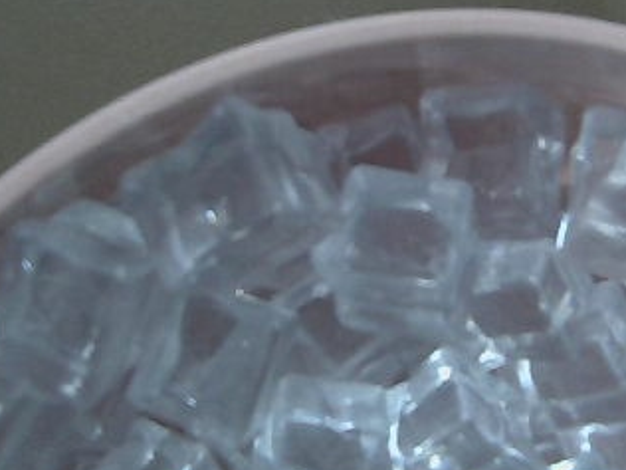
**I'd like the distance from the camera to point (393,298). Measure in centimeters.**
Along the camera's viewing axis, point (393,298) is 16.0 cm out.

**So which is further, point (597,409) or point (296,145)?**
Comparing how far point (597,409) and point (296,145) are from the camera, the farther is point (597,409).

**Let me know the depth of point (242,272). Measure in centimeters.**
Point (242,272) appears at a camera distance of 15.0 cm.

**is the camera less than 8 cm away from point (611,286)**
No

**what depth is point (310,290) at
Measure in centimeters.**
The distance from the camera to point (310,290) comes out to 15.6 cm.

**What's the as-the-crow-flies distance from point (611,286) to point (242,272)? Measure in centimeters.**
The Euclidean distance from point (611,286) to point (242,272) measures 6.9 cm.

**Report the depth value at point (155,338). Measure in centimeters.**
From the lens, point (155,338) is about 15.0 cm away.

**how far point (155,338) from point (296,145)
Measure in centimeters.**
distance from point (155,338) to point (296,145) is roughly 3.8 cm

